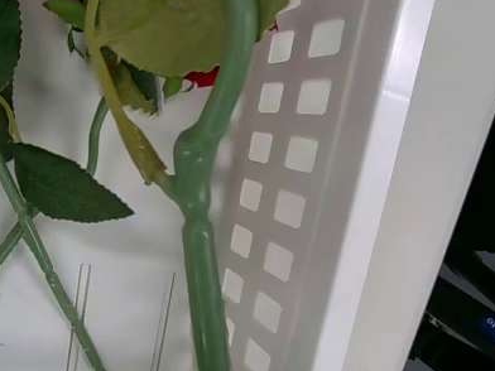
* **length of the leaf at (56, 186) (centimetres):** 4
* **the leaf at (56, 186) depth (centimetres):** 20
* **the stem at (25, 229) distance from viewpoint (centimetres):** 24
